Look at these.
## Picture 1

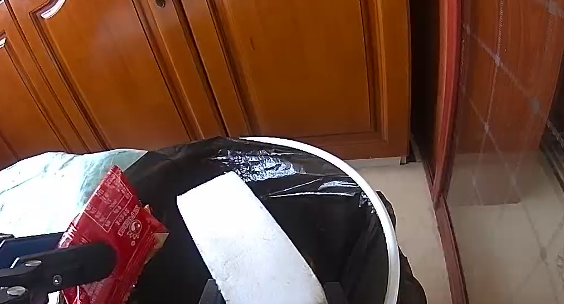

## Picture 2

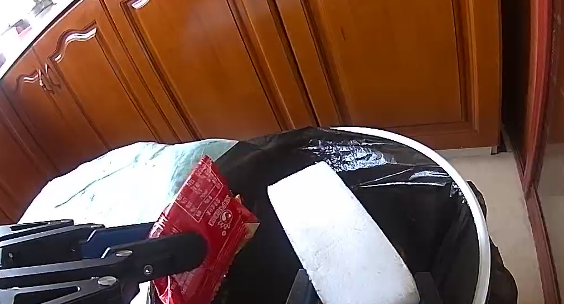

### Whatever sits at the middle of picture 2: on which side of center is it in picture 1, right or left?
Left.

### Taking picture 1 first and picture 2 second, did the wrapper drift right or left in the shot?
Right.

